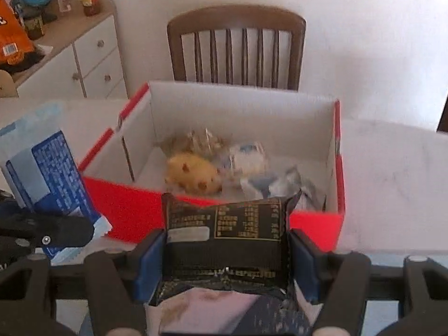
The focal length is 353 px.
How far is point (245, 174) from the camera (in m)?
0.432
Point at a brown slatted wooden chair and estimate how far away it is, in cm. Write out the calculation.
Pixel: (237, 48)
Edge pixels: (167, 38), (303, 50)
Size in the image = √((303 - 167)² + (50 - 38)²) = 137 px
Physical size ≈ 44.0 cm
Distance from the camera = focal length × physical size / size in the image = 353 × 44.0 / 137 = 113.4 cm
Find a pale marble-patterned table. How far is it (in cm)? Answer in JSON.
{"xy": [401, 190], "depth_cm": 45.9}
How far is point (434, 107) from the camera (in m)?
1.214
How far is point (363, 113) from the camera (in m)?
1.290
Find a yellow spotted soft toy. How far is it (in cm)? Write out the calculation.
Pixel: (192, 173)
Edge pixels: (165, 161), (220, 188)
Size in the image = √((220 - 165)² + (188 - 161)²) = 61 px
Physical size ≈ 7.8 cm
Distance from the camera = focal length × physical size / size in the image = 353 × 7.8 / 61 = 45.1 cm
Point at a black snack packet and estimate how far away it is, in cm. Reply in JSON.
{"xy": [228, 231], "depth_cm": 12.7}
